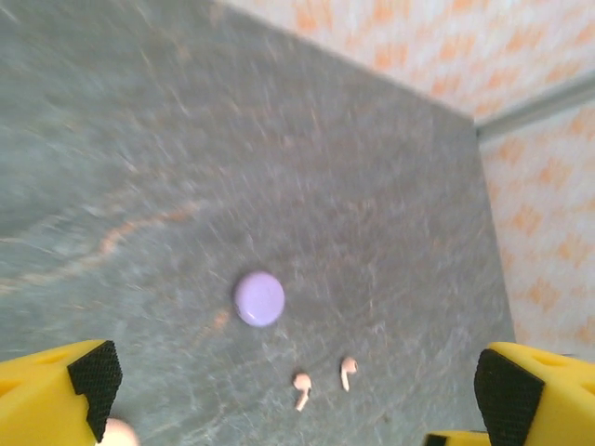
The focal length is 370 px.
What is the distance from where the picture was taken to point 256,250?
36.2 cm

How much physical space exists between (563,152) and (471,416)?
1.592 ft

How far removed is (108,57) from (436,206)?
0.481 meters

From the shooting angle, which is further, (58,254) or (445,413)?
(445,413)

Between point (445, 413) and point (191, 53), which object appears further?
point (445, 413)

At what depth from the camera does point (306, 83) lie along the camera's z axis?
45.7 centimetres

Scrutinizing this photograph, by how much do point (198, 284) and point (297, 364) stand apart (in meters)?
0.129

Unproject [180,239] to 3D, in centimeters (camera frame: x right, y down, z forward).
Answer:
(-9.8, 1.3, 31.9)

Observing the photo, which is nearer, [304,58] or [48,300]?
[48,300]

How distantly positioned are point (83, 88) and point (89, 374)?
288 mm

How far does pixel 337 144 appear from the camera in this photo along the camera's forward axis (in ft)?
1.535

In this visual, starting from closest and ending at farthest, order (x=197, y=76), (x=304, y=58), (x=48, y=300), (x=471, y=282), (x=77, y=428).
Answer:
(x=77, y=428) → (x=48, y=300) → (x=197, y=76) → (x=304, y=58) → (x=471, y=282)

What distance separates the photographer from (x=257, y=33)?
1.397 feet

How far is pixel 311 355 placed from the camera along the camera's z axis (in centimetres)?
37.4

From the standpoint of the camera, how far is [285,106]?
0.428m

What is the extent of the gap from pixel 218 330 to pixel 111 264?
106 millimetres

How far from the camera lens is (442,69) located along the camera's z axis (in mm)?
563

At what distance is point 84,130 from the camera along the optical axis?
29.1 centimetres

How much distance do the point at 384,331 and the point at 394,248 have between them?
0.363 feet

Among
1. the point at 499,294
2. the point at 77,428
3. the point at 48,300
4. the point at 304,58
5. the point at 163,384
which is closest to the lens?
the point at 77,428

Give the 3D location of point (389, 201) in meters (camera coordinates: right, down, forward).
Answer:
(0.133, -0.031, 0.505)

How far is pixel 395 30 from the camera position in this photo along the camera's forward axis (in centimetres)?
47.4

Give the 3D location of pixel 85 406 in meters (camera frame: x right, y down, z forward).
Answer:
(-0.046, 0.041, 0.081)
